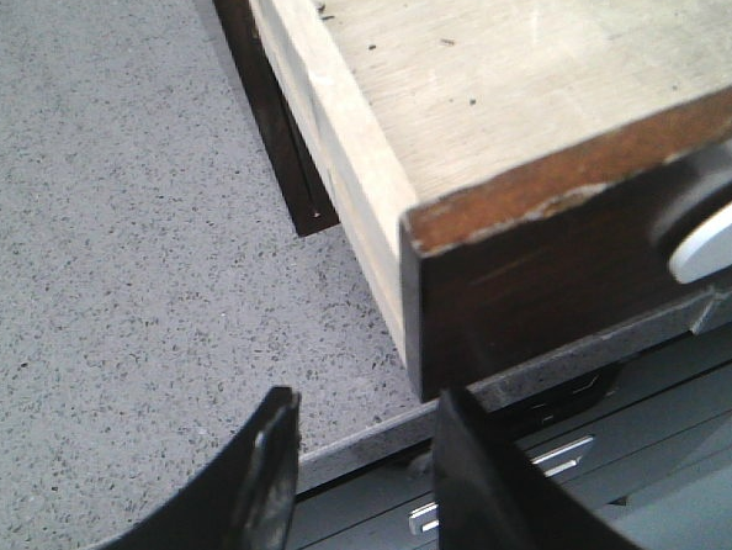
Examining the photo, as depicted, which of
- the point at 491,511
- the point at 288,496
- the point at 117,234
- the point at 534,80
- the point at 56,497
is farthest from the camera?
the point at 117,234

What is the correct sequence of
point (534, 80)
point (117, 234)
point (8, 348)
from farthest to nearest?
1. point (117, 234)
2. point (8, 348)
3. point (534, 80)

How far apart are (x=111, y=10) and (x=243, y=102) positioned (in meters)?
0.167

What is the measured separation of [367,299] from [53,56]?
313mm

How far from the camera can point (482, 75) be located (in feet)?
0.719

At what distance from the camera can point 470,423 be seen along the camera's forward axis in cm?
10.1

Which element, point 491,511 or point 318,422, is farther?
point 318,422

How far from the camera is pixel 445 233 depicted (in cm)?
9.1

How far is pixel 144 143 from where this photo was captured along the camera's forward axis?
0.379 meters

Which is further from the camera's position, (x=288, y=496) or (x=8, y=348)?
(x=8, y=348)

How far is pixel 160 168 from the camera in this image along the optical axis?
0.366 meters

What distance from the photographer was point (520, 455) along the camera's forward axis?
3.54 inches

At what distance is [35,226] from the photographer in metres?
0.353

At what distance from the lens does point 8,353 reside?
31.0 centimetres

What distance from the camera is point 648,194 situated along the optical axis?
0.317ft

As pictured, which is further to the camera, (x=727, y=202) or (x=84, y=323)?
(x=84, y=323)

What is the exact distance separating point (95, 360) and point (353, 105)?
0.765ft

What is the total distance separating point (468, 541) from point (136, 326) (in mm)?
247

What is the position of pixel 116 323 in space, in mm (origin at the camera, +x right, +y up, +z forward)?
(-127, -25, 312)

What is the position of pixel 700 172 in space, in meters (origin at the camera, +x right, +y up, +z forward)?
(0.053, 0.016, 0.096)

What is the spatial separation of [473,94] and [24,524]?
25.5cm

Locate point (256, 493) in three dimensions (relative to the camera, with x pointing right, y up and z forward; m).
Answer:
(-0.016, -0.033, 0.093)

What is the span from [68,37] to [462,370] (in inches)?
17.16
